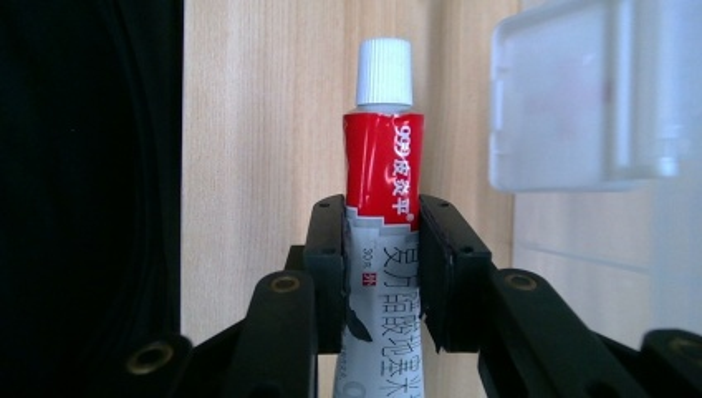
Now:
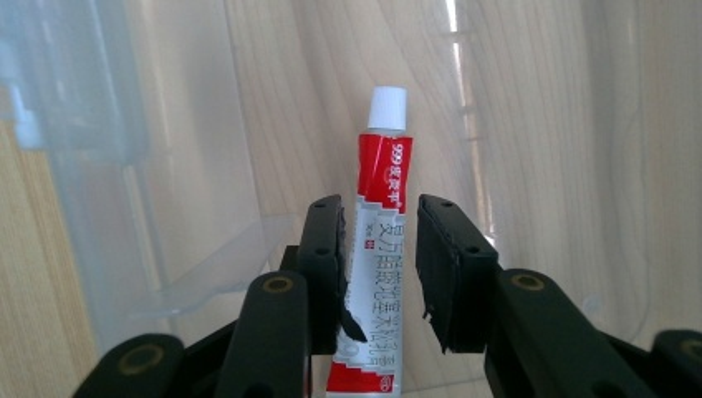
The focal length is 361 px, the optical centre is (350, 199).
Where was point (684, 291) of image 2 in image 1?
out of view
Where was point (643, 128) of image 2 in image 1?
out of view
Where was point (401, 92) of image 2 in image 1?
moved
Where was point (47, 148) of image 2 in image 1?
hidden
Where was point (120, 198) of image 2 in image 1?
hidden
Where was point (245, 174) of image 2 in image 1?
[510, 208]
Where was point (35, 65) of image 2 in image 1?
hidden
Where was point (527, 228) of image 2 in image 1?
out of view
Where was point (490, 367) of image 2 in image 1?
on the gripper
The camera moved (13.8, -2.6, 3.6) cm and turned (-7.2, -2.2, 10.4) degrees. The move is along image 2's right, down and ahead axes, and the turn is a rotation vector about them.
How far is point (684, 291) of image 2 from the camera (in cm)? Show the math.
Match in image 1: out of view, so can't triangulate
Depth ≈ 17.0 cm
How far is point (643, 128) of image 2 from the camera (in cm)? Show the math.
Match in image 1: out of view, so can't triangulate
Depth ≈ 16.1 cm
